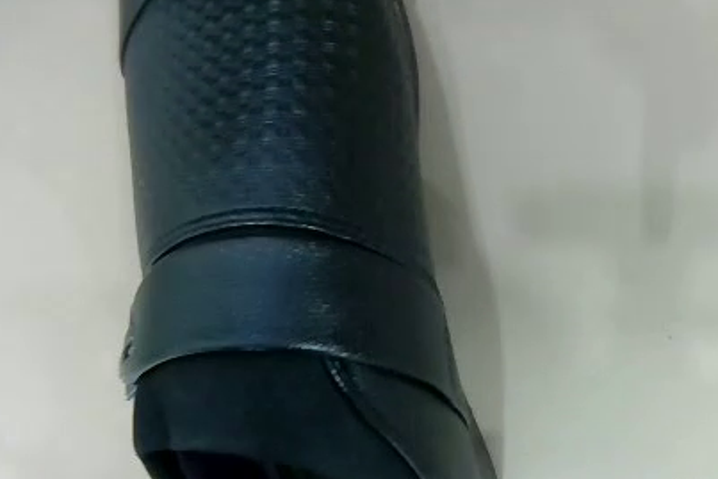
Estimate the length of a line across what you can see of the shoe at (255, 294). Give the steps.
Physical size ≈ 6.7 cm
Endpoints: (131, 319), (432, 260)
Size in pixels = sqrt((432 - 131)^2 + (319 - 260)^2) = 307 px
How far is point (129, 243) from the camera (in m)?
0.214
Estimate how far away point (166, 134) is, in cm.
13.3
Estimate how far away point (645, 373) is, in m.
0.199
